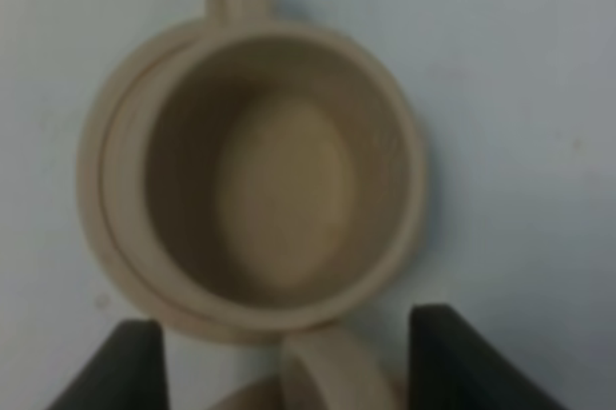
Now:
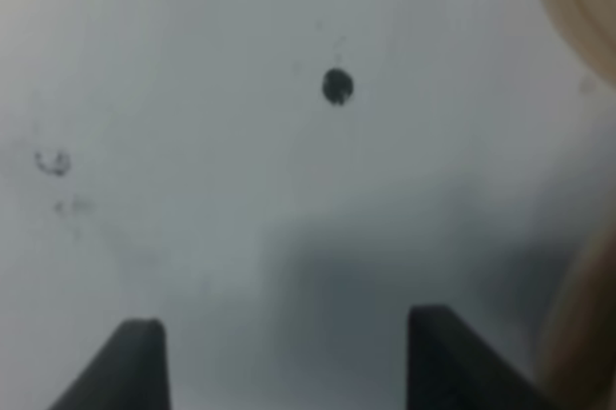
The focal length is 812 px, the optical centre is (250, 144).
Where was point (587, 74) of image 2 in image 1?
[104, 294]
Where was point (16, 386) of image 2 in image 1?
out of view
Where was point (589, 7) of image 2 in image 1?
[106, 236]
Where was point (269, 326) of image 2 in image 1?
out of view
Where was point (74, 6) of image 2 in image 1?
out of view
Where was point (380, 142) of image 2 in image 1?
out of view
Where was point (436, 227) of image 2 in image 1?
out of view
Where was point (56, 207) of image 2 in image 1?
out of view
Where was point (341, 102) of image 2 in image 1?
out of view
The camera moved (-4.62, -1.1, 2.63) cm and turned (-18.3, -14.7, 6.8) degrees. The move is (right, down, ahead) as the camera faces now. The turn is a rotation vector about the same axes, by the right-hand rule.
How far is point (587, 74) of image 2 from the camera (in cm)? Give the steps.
Match in image 1: (104, 294)
Lens distortion: small
Without the rotation = (104, 294) rotated by (18.3, 14.7, -6.8) degrees = (319, 35)
Shift in x = 319 - 587 = -268 px
Pixels from centre = 319 - 250 = 69 px
Depth = (focal length · move right - pixels from centre · move ahead) / shift = (812 · (-4.62) - 69 · 2.63) / (-268) = (-3751.44 - 181.47) / (-268) = -3932.91 / (-268) = 14.7 cm
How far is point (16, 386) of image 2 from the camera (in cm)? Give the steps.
Match in image 1: out of view, so can't triangulate
Estimated depth ≈ 16.6 cm
